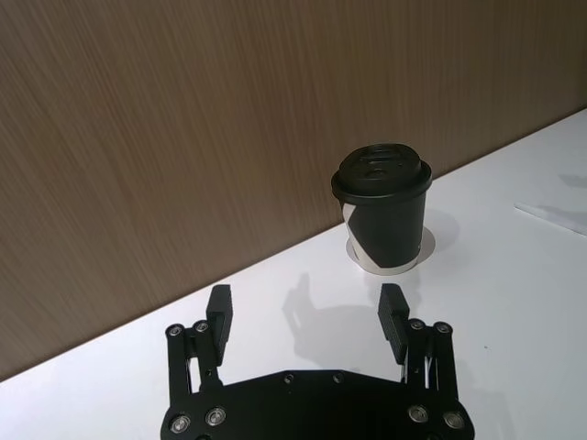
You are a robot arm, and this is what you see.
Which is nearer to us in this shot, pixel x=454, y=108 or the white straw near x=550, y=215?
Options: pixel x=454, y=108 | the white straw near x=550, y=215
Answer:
the white straw near x=550, y=215
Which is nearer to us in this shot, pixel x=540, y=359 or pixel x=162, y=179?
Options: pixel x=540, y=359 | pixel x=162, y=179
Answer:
pixel x=540, y=359
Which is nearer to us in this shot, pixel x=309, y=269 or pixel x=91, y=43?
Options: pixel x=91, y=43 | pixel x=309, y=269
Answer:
pixel x=91, y=43
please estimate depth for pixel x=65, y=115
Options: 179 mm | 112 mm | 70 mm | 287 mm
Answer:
287 mm
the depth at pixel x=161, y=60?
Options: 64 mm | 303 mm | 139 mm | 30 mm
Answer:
303 mm
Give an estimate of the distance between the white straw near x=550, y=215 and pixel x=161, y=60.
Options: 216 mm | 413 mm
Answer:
413 mm
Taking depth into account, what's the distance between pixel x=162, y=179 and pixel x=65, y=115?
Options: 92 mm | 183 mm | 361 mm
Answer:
92 mm
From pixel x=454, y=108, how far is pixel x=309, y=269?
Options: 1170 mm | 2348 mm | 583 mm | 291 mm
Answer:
291 mm
